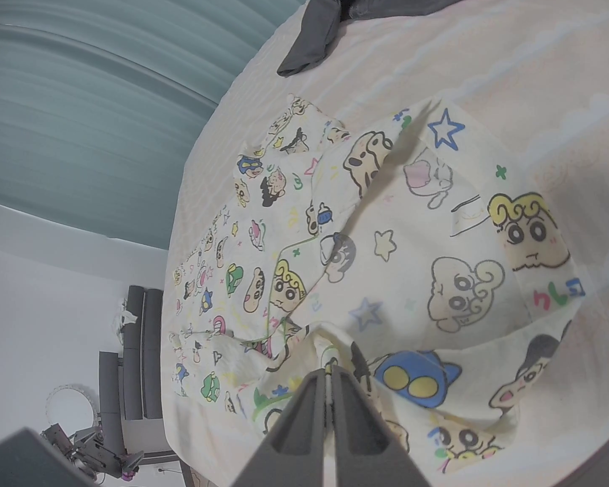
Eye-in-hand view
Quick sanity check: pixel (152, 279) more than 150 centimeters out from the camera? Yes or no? Yes
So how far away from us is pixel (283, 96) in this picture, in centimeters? Roughly 36.7 centimeters from the viewpoint.
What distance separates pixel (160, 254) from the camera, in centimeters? 210.9 centimeters.
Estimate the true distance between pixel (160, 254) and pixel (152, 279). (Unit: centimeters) Looks like 29.9 centimeters.
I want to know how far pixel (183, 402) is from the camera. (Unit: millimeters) 383 millimeters.
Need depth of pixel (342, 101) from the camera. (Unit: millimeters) The camera is 226 millimeters from pixel (342, 101).
